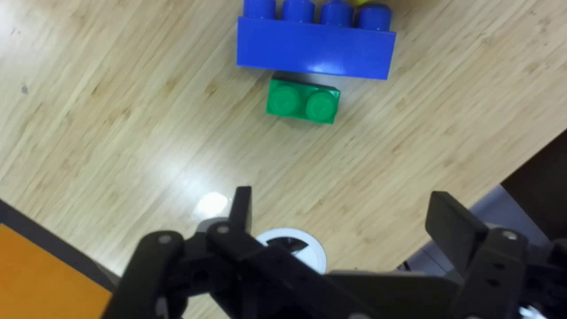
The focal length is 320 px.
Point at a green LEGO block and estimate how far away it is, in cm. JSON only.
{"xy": [298, 101], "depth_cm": 26.8}
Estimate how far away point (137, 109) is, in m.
0.304
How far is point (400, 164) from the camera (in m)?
0.325
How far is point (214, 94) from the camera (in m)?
0.299
